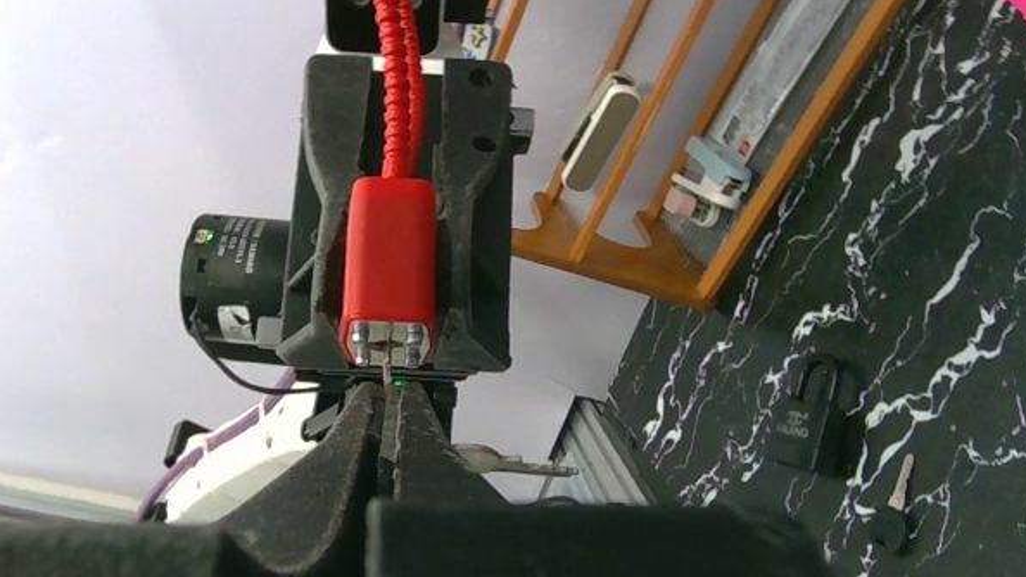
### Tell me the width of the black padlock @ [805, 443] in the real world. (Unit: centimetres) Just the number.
4.6

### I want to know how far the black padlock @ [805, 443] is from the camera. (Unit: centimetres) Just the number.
52.7

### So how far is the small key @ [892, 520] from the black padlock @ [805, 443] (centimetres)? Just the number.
7.6

